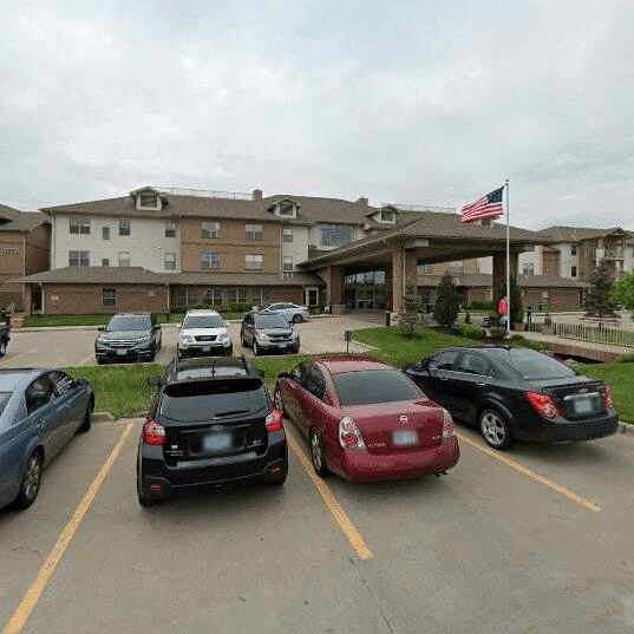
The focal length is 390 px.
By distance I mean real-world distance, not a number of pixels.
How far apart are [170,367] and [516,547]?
4888 mm

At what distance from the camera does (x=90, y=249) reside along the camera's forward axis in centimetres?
3734

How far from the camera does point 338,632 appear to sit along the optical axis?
9.97ft

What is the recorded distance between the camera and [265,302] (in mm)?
39303

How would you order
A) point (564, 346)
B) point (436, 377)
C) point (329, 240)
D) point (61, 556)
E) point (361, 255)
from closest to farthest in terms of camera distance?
point (61, 556) < point (436, 377) < point (564, 346) < point (361, 255) < point (329, 240)

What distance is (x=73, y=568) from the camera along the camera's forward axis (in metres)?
3.69

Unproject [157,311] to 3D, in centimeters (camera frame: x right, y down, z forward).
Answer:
(-1381, -59, 3357)

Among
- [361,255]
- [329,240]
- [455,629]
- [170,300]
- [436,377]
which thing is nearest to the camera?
[455,629]

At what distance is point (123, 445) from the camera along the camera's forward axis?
6.71 m

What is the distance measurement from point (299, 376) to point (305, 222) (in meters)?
37.0

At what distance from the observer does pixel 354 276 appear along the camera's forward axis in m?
41.8

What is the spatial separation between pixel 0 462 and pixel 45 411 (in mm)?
1396

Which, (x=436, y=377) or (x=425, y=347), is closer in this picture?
(x=436, y=377)

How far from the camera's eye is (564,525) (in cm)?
449

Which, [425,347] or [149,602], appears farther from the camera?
[425,347]

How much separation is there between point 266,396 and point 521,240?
23.4 meters

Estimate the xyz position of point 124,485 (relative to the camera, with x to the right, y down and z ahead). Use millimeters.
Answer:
(-2580, 2241, 5312)

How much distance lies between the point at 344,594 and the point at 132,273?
35131 mm

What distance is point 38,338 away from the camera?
21345 mm

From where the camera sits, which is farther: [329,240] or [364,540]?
[329,240]

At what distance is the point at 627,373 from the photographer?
1166cm

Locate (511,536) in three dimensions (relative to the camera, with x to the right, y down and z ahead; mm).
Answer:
(1992, 2241, 4272)

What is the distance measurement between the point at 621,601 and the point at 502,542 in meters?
0.97
